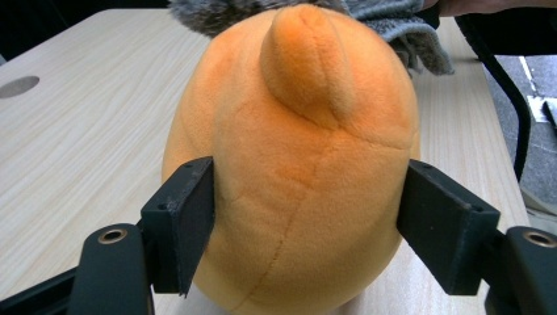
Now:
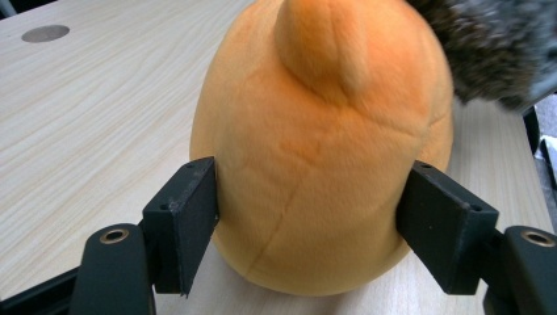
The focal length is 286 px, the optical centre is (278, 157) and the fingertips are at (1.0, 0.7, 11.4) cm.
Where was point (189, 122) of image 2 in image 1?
[157, 157]
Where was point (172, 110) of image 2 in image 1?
[139, 147]
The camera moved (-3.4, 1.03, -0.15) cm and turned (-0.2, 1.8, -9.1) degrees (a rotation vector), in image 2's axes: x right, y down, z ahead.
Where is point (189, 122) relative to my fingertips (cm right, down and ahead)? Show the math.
Match in image 1: (157, 157)
Lens distortion: small
Without the rotation = (157, 157) rotated by (0.2, -1.8, 9.1) degrees = (148, 136)
Shift in x = 148 − 189 = -41 px
Pixels from centre = 148 − 278 = -130 px
Depth = (focal length × move right − pixels from centre × move ahead) / shift = (286 × (-3.4) − (-130) × (-0.15)) / (-41) = (-972.4 − 19.5) / (-41) = -991.9 / (-41) = 24.2 cm
Right of the camera = (x − centre x) × depth / focal length = (189 − 278) × 24.2 / 286 = -7.5 cm
Down from the camera = (y − centre y) × depth / focal length = (122 − 157) × 24.2 / 286 = -3.0 cm
Offset = (right, down, depth) − fingertips = (-7.5, -3.0, 24.2) − (1.0, 0.7, 11.4) = (-8.5, -3.7, 12.8) cm
Between the fingers? no
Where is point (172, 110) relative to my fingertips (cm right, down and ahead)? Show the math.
Match in image 1: (139, 147)
Lens distortion: small
Without the rotation = (139, 147) rotated by (0.2, -1.8, 9.1) degrees = (131, 123)
Shift in x = 131 − 172 = -41 px
Pixels from centre = 131 − 278 = -147 px
Depth = (focal length × move right − pixels from centre × move ahead) / shift = (286 × (-3.4) − (-147) × (-0.15)) / (-41) = (-972.4 − 22.05) / (-41) = -994.45 / (-41) = 24.3 cm
Right of the camera = (x − centre x) × depth / focal length = (172 − 278) × 24.3 / 286 = -9.0 cm
Down from the camera = (y − centre y) × depth / focal length = (110 − 157) × 24.3 / 286 = -4.0 cm
Offset = (right, down, depth) − fingertips = (-9.0, -4.0, 24.3) − (1.0, 0.7, 11.4) = (-10.0, -4.7, 12.9) cm
Between the fingers? no
